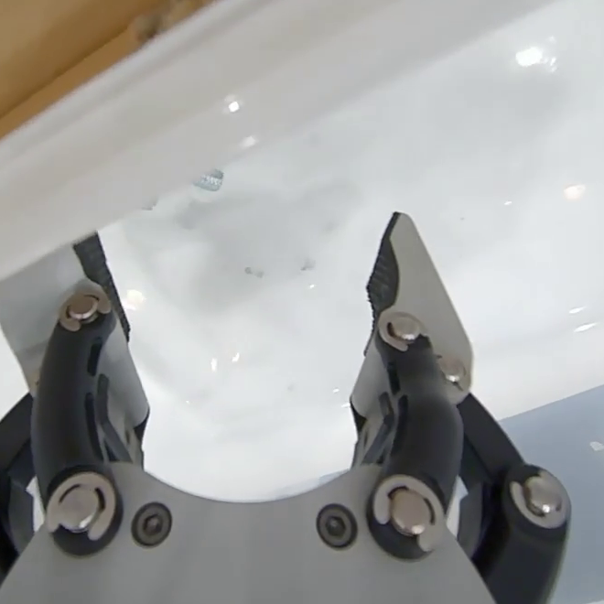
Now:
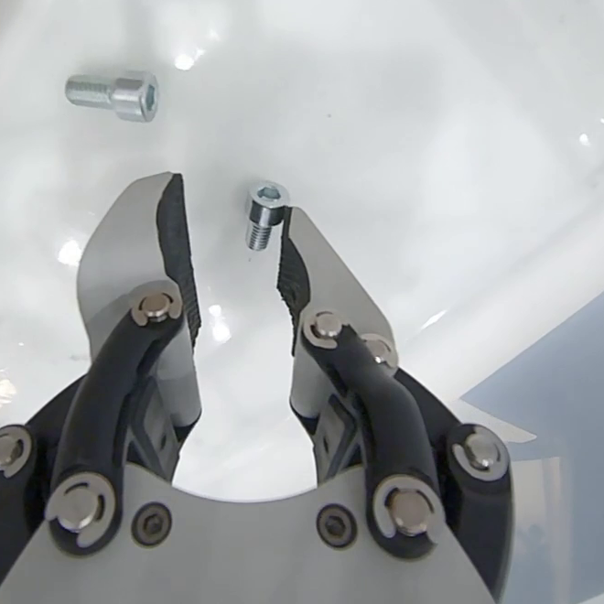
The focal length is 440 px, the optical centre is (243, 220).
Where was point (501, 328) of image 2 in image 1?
[602, 360]
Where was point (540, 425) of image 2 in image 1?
[567, 453]
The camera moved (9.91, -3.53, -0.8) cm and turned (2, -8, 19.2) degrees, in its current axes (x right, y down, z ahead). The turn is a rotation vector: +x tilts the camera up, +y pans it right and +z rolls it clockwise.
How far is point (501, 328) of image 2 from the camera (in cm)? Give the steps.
Same point in image 1: (602, 360)
Lens distortion: too large to triangulate
Estimated depth ≈ 17.5 cm
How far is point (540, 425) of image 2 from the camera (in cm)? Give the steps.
Same point in image 1: (567, 453)
Lens distortion: too large to triangulate
Estimated depth ≈ 20.9 cm
